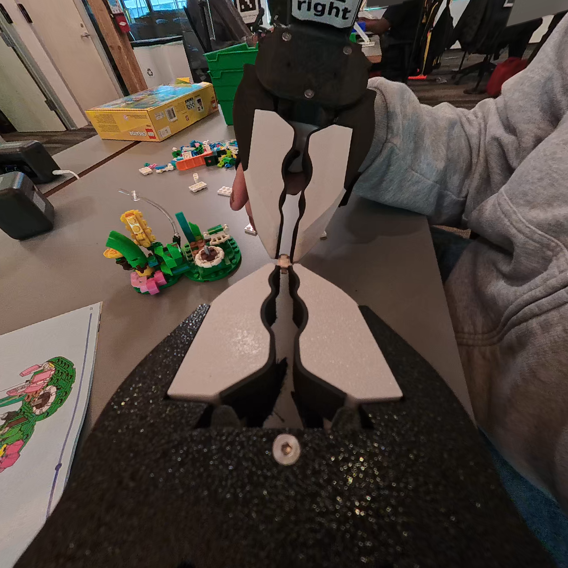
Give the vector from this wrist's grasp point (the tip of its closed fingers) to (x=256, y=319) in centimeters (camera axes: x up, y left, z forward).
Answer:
(-2.2, 1.1, -5.5)

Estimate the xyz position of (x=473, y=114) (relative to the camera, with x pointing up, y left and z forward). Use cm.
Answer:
(18.0, -20.2, 25.4)

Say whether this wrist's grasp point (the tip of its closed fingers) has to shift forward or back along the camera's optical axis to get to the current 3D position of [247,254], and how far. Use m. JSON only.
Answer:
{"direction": "forward", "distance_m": 0.117}

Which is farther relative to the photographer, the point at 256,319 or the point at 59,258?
the point at 59,258

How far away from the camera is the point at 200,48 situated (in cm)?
379.5

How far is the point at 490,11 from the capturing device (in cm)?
251.3

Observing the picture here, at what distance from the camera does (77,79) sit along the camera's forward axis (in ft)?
11.235

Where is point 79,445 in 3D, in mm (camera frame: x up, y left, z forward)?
(-103, 130, 151)

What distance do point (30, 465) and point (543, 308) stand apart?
32.6cm

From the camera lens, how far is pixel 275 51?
5.93 inches

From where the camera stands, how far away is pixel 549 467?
6.36 inches

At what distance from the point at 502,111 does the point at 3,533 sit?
479mm

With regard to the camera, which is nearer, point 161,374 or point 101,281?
point 161,374

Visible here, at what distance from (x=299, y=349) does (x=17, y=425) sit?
0.215 meters

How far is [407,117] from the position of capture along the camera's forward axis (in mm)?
236

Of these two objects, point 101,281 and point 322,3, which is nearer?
point 322,3

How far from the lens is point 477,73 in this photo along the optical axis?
3.507m

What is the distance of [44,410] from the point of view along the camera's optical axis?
0.543 feet

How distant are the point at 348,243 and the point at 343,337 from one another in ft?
0.639

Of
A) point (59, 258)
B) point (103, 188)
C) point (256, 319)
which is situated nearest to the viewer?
point (256, 319)

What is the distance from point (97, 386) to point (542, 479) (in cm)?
33.4

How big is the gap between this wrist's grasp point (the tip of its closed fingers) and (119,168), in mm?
494

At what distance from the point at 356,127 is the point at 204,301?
181 millimetres

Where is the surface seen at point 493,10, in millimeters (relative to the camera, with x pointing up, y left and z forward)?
(2874, -2199, 2507)

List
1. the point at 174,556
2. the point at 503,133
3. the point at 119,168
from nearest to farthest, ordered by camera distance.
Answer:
the point at 174,556 < the point at 503,133 < the point at 119,168

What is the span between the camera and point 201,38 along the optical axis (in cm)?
164.0

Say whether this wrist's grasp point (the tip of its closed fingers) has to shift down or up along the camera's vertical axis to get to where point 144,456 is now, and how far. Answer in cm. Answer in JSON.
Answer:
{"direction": "down", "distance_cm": 4.4}
